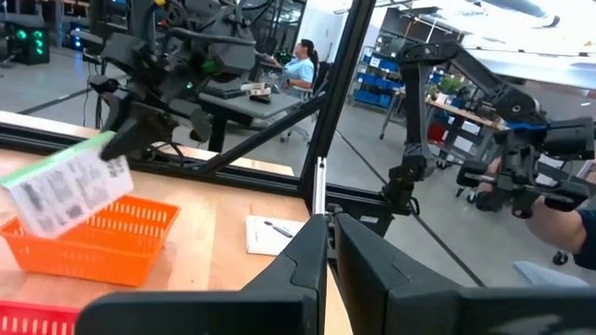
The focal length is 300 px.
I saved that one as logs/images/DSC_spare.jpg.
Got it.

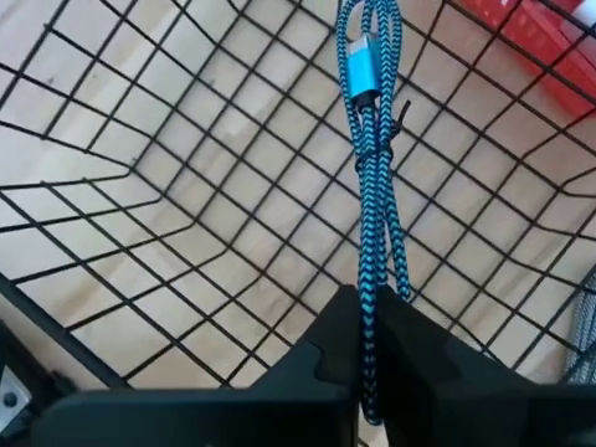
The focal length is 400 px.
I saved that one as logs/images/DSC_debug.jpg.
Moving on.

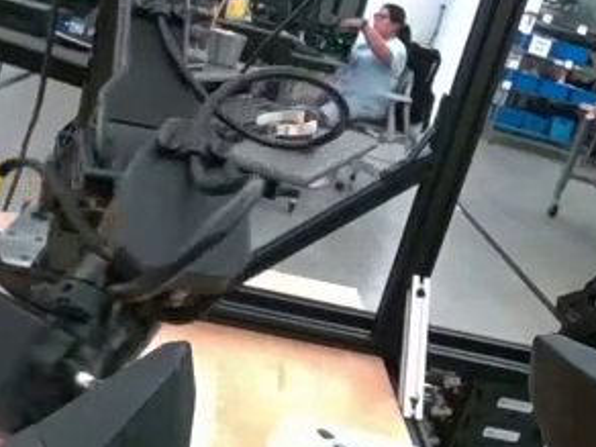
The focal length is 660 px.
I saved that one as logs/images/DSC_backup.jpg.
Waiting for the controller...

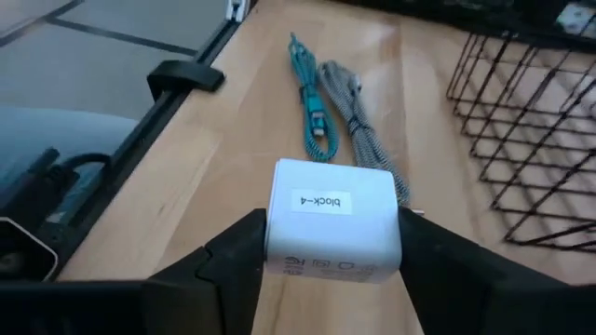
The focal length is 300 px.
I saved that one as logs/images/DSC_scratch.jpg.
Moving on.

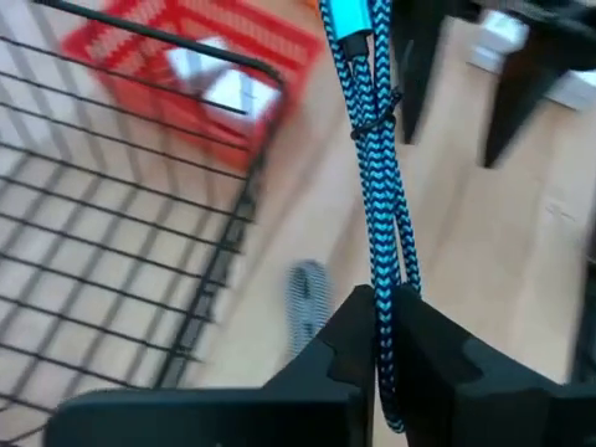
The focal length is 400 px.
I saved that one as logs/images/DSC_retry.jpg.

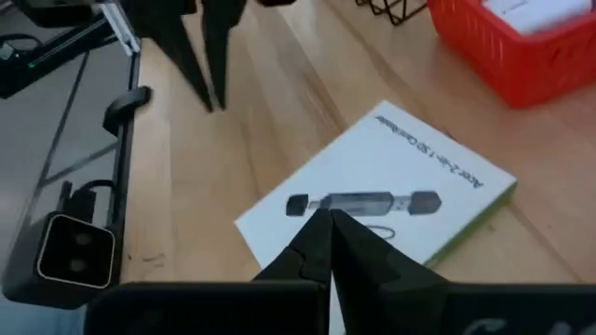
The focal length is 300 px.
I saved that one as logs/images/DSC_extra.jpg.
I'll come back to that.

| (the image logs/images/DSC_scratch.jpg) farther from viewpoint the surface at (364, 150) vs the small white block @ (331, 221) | The surface at (364, 150) |
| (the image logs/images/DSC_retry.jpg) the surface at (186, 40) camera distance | 0.2 meters |
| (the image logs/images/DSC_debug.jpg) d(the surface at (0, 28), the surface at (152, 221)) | 0.2 meters |
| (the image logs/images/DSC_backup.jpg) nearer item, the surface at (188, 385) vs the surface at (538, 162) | The surface at (188, 385) |
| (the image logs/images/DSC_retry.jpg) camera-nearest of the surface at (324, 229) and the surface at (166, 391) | The surface at (166, 391) |
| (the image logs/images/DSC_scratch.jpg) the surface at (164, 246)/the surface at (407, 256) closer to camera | The surface at (407, 256) |
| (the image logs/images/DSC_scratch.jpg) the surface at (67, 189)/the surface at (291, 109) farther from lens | The surface at (291, 109) |
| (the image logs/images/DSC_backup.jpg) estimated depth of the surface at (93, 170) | 0.3 meters |
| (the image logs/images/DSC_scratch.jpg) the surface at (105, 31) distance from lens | 1.8 meters |
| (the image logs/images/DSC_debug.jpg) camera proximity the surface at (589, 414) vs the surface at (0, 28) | The surface at (589, 414) |
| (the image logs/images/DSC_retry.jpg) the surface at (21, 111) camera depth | 0.3 meters |
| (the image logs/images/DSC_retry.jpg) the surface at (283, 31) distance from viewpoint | 0.3 meters |
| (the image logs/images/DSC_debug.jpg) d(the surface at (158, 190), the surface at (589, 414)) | 0.3 meters |
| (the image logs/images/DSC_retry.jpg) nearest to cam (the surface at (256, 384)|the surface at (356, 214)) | The surface at (256, 384) |
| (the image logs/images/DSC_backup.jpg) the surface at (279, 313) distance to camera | 0.7 meters |
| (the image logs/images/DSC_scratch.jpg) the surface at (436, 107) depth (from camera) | 0.3 meters |
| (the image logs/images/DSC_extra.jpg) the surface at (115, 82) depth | 0.4 meters |
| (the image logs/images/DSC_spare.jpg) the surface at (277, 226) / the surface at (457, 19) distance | 5.5 meters |
